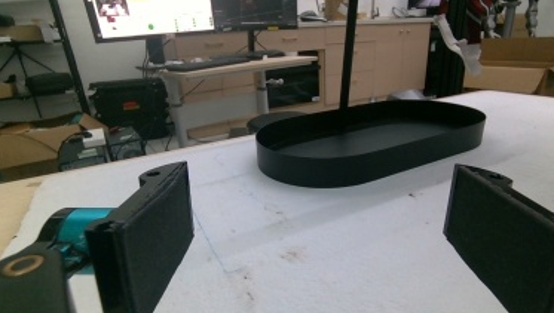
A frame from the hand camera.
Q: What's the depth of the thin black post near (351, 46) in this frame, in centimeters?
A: ~41.6 centimeters
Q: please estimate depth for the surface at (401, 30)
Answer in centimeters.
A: ~280.0 centimeters
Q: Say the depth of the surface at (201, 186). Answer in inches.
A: ~13.5 inches
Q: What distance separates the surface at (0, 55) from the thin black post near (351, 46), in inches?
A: ~124.6 inches
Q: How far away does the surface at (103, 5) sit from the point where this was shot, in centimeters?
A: ~135.5 centimeters
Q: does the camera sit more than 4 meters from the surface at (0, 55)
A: No
